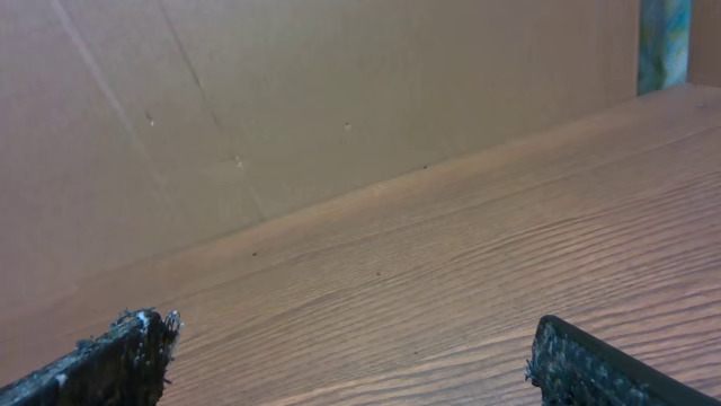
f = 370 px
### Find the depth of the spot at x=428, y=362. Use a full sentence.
From where the picture was taken, the spot at x=428, y=362 is about 29.4 centimeters away.

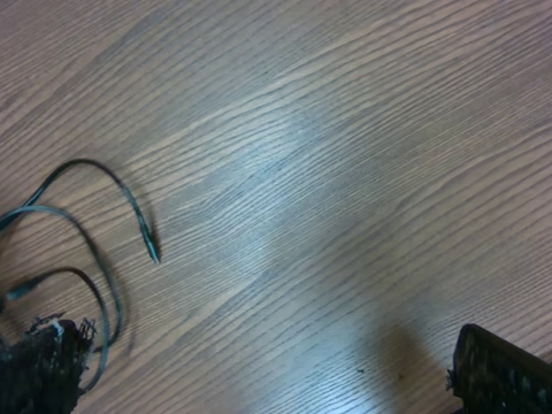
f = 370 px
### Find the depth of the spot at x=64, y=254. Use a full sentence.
From where the picture was taken, the spot at x=64, y=254 is about 37.9 centimeters away.

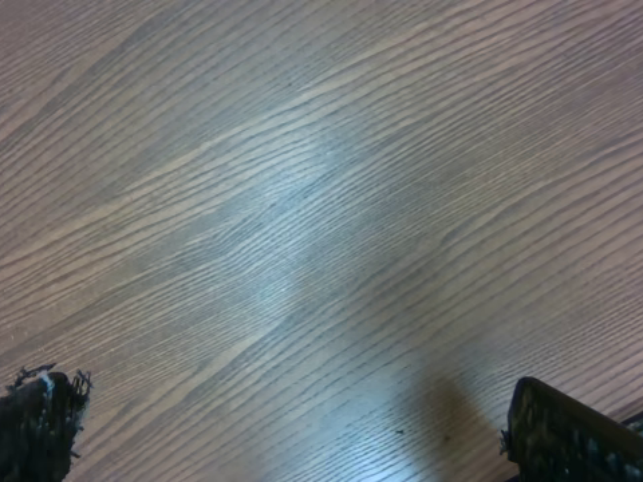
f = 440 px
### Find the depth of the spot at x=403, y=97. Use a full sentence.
From where the picture was taken, the spot at x=403, y=97 is about 36.4 centimeters away.

